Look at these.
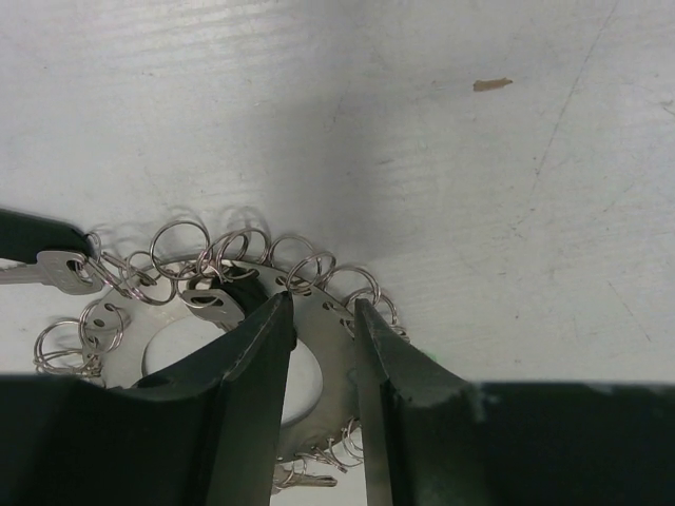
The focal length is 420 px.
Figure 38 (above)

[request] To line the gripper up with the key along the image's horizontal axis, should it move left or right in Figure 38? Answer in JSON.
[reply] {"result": "left"}
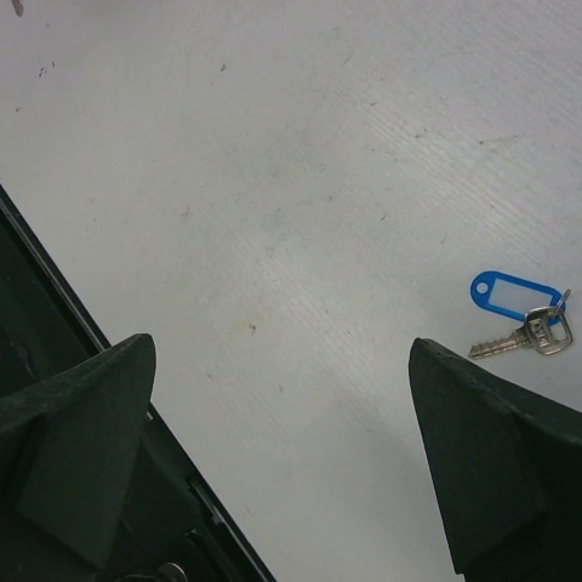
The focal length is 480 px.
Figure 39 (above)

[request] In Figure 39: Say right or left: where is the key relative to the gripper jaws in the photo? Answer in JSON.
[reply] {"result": "right"}
